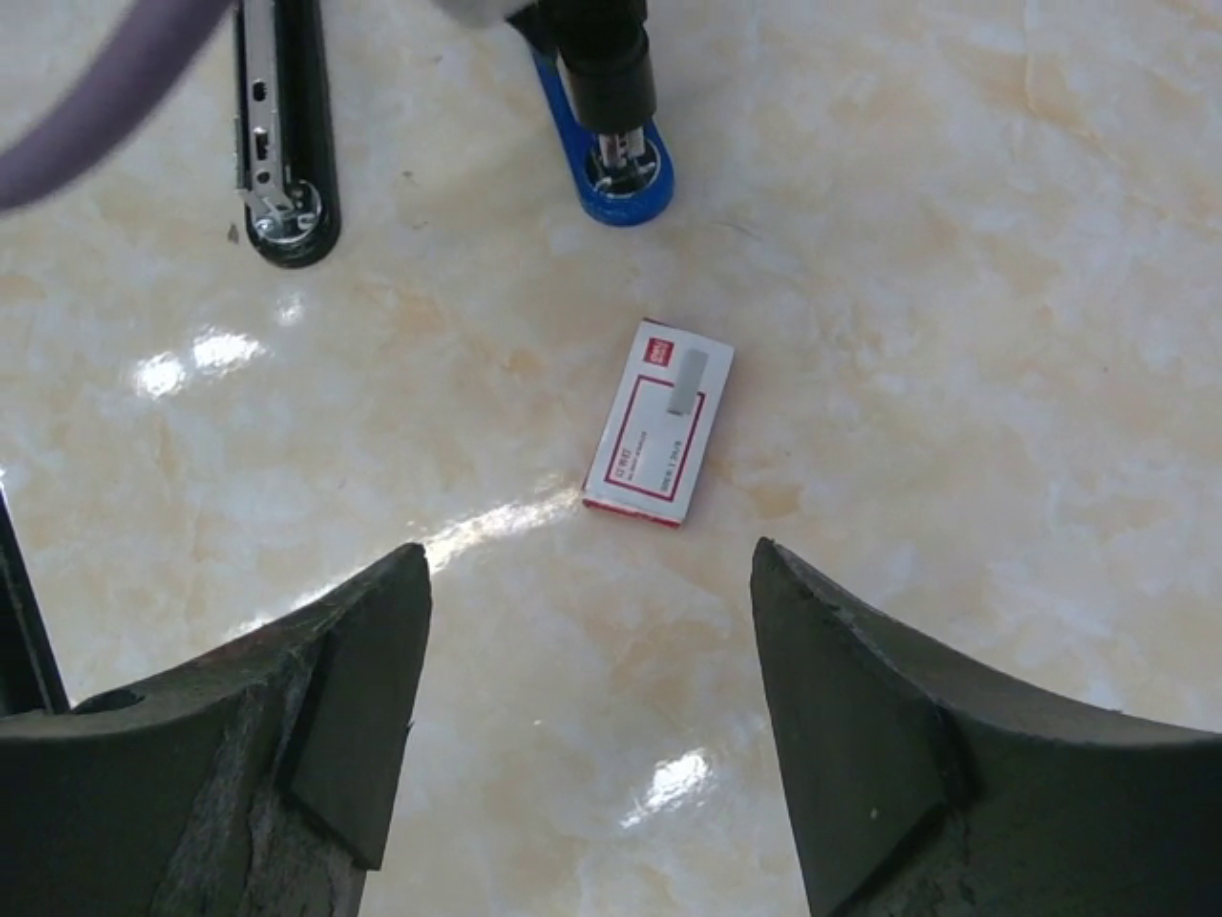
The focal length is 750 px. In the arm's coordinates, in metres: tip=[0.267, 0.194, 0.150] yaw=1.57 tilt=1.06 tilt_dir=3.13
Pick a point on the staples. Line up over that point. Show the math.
Staples: pixel (659, 423)
Where the gripper would land: (591, 587)
Gap right in the picture ≈ 0.025 m
Gap up in the picture ≈ 0.060 m
Picture right, in the arm's axes = (cos(yaw), sin(yaw)) = (cos(1.57), sin(1.57)) = (0.001, 1.000)
Picture up, in the arm's axes = (-sin(yaw), cos(yaw)) = (-1.000, 0.001)
Move = gap right × picture right + gap up × picture up = 0.025 × (0.001, 1.000) + 0.060 × (-1.000, 0.001) = (-0.060, 0.025) m
Goal = tip + move = (0.267, 0.194) + (-0.060, 0.025) = (0.207, 0.219) m
Length of the move = √((-0.060)² + 0.025²) = 0.065 m
Already lined up (within 0.02 m)? 0.065 ≥ 0.02, so no
